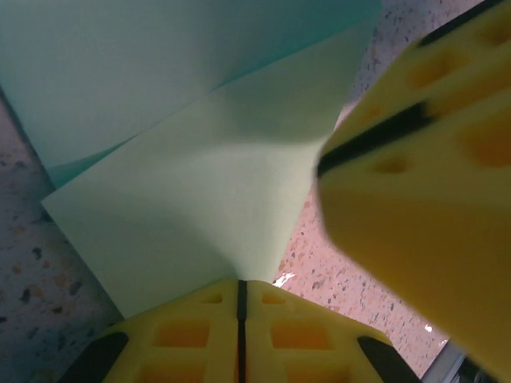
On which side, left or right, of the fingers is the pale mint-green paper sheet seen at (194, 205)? Left.
